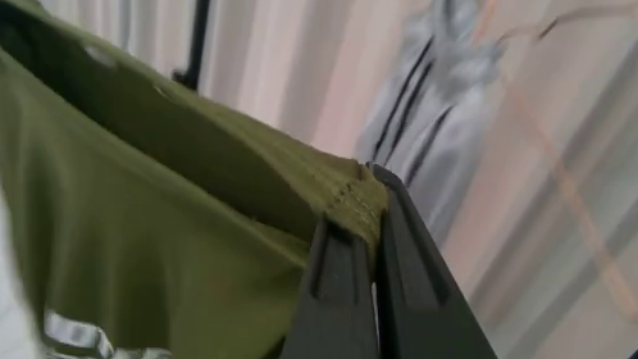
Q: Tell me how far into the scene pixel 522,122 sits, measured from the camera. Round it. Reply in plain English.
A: Looking through the camera, pixel 522,122 is about 1.04 m away.
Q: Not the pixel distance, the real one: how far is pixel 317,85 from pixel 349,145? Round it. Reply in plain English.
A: The actual distance between pixel 317,85 and pixel 349,145 is close to 0.24 m.
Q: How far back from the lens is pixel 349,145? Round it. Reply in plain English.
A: From the lens, pixel 349,145 is about 1.38 m away.
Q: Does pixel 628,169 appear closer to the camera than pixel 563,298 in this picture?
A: Yep.
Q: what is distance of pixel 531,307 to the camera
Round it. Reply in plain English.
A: The distance between the lens and pixel 531,307 is 1.06 m.
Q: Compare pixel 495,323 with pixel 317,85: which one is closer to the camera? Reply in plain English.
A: Of pixel 495,323 and pixel 317,85, the shallower in depth is pixel 495,323.
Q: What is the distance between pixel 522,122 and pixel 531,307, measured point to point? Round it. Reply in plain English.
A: The actual distance between pixel 522,122 and pixel 531,307 is close to 0.48 m.
